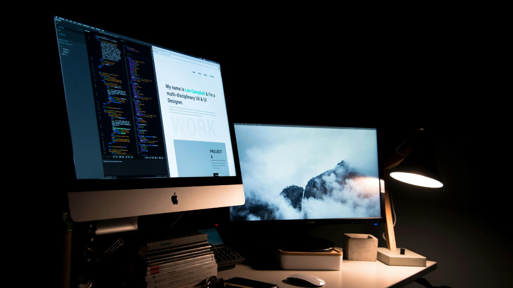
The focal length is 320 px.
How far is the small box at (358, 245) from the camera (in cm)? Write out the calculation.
Endpoints: (342, 247), (377, 247)
Real span ≈ 13.5 cm
Span in the image = 377 − 342 = 35 px
Depth = focal length × real span ÷ span in the image = 320 × 13.5 ÷ 35 = 123.4 cm
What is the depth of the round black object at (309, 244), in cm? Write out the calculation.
Endpoints: (278, 244), (334, 244)
Real span ≈ 19.1 cm
Span in the image = 334 − 278 = 56 px
Depth = focal length × real span ÷ span in the image = 320 × 19.1 ÷ 56 = 109.1 cm
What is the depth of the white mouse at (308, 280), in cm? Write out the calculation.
Endpoints: (288, 276), (325, 284)
Real span ≈ 10.6 cm
Span in the image = √((325 − 288)² + (284 − 276)²) = 38 px
Depth = focal length × real span ÷ span in the image = 320 × 10.6 ÷ 38 = 89.3 cm
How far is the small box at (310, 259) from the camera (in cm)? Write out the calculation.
Endpoints: (278, 258), (342, 258)
Real span ≈ 21.1 cm
Span in the image = 342 − 278 = 64 px
Depth = focal length × real span ÷ span in the image = 320 × 21.1 ÷ 64 = 105.5 cm
